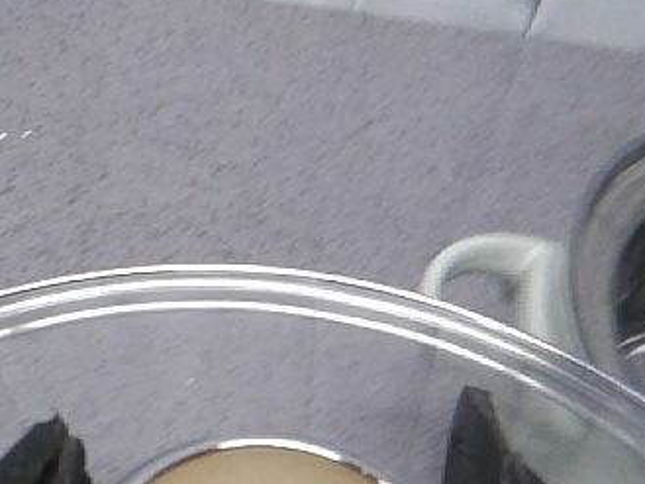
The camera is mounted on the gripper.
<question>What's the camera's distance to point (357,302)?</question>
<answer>205 mm</answer>
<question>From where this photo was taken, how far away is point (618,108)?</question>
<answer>598 mm</answer>
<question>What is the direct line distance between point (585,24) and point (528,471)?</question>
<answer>587 mm</answer>
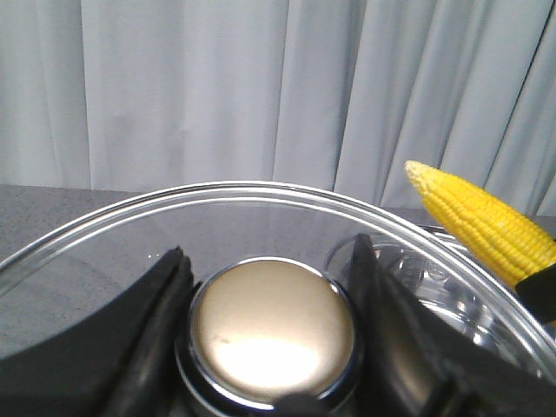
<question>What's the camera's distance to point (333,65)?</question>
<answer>693 mm</answer>
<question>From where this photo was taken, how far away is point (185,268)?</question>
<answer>108 mm</answer>
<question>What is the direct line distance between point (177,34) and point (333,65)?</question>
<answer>249 mm</answer>
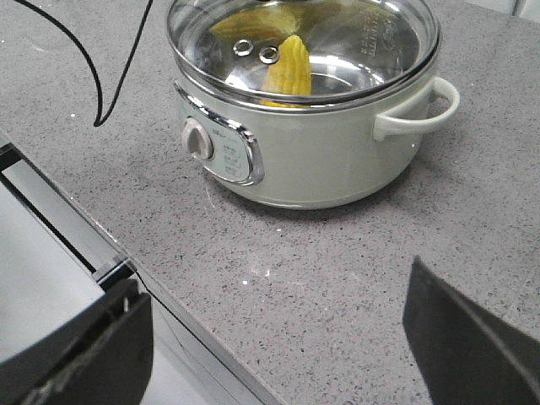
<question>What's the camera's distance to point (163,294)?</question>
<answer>382 mm</answer>
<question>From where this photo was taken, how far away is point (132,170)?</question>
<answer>474 mm</answer>
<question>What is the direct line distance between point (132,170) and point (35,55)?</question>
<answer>340 mm</answer>
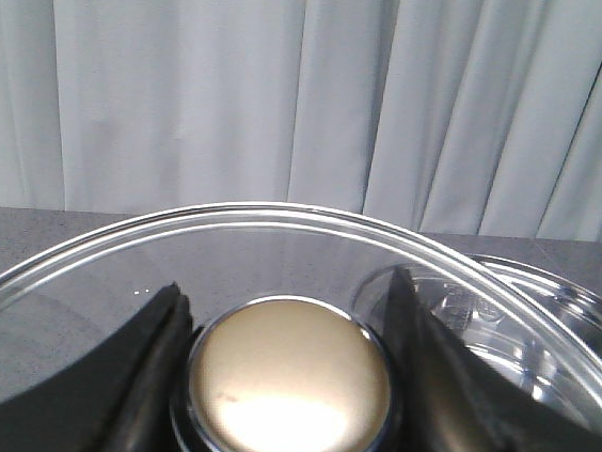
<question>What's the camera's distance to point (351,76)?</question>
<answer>694 mm</answer>
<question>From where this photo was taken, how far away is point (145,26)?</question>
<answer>649 mm</answer>
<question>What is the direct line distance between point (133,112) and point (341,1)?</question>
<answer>307 mm</answer>
